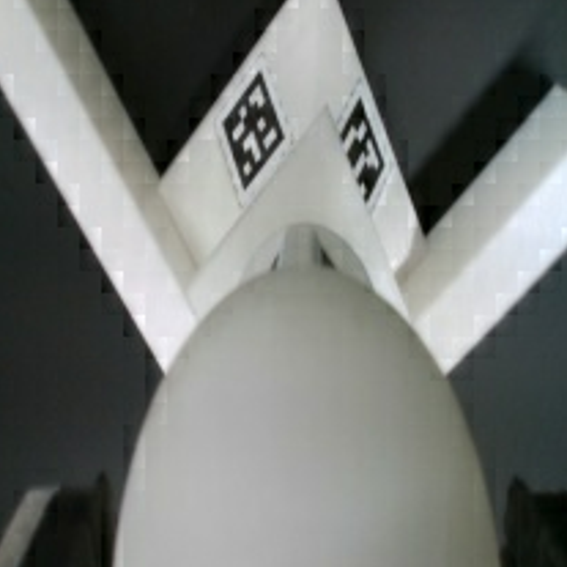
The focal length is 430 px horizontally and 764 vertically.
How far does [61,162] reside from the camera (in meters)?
0.158

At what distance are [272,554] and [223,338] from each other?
0.021m

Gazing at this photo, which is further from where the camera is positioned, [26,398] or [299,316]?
[26,398]

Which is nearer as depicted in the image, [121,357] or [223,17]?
[223,17]

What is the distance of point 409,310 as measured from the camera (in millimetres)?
185

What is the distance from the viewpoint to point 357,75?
175 millimetres

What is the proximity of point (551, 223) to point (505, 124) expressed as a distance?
1.39 inches

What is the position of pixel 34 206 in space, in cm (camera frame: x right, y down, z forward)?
(-11.2, -1.9, 19.4)

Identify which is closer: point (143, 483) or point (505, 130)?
point (143, 483)

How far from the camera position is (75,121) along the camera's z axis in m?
0.155

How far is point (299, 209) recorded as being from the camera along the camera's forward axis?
13.1 cm

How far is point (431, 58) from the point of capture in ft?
0.604

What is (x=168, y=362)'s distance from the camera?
180 millimetres

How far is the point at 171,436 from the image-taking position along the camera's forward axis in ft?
0.209

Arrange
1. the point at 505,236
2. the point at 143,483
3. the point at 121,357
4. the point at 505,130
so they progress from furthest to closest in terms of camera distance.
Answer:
the point at 121,357 → the point at 505,130 → the point at 505,236 → the point at 143,483

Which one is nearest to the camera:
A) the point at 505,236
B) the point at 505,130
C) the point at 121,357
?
the point at 505,236

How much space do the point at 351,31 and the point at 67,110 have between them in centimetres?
11.1

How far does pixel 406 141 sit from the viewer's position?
19.2 cm

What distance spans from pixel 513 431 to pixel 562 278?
0.051 metres

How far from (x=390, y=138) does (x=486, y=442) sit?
0.110 meters

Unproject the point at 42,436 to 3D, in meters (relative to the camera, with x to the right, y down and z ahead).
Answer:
(-0.124, 0.044, 0.222)

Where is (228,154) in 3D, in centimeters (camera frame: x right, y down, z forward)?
(-2.2, -2.9, 17.4)
